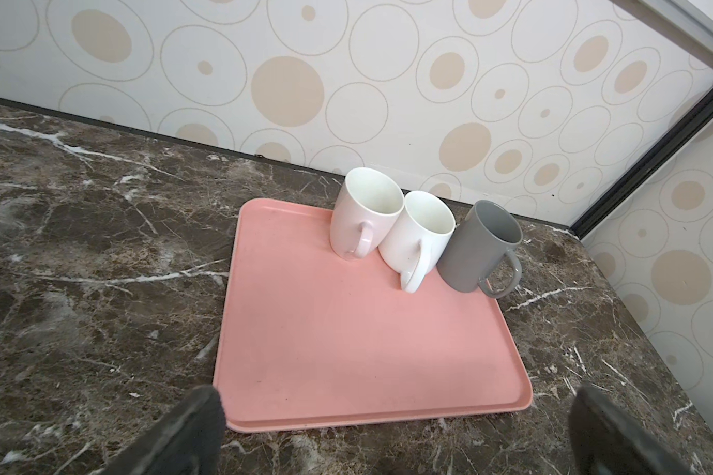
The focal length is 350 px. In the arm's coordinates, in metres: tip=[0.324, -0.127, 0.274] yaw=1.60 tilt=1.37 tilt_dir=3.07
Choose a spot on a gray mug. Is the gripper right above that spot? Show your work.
Gray mug: at (487, 239)
Spot straight below the gripper: below the picture
Offset right in the picture ≈ 0.215 m
Offset up in the picture ≈ 0.297 m
Picture right, in the arm's axes = (cos(yaw), sin(yaw)) = (cos(1.60), sin(1.60)) = (-0.029, 1.000)
Picture up, in the arm's axes = (-sin(yaw), cos(yaw)) = (-1.000, -0.029)
Move = offset right · picture right + offset up · picture up = 0.215 · (-0.029, 1.000) + 0.297 · (-1.000, -0.029) = (-0.303, 0.206) m
Target = tip + move = (0.324, -0.127) + (-0.303, 0.206) = (0.021, 0.079) m
Length of the move = √((-0.303)² + 0.206²) = 0.366 m
Lined up (within 0.02 m)? 0.366 ≥ 0.02, so no
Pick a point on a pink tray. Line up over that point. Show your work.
Pink tray: at (338, 351)
Spot straight below the gripper: below the picture
Offset right in the picture ≈ 0.058 m
Offset up in the picture ≈ 0.165 m
Picture right, in the arm's axes = (cos(yaw), sin(yaw)) = (cos(1.60), sin(1.60)) = (-0.029, 1.000)
Picture up, in the arm's axes = (-sin(yaw), cos(yaw)) = (-1.000, -0.029)
Move = offset right · picture right + offset up · picture up = 0.058 · (-0.029, 1.000) + 0.165 · (-1.000, -0.029) = (-0.167, 0.053) m
Target = tip + move = (0.324, -0.127) + (-0.167, 0.053) = (0.157, -0.074) m
Length of the move = √((-0.167)² + 0.053²) = 0.175 m
Lined up before moving (within 0.02 m)? 0.175 ≥ 0.02, so no
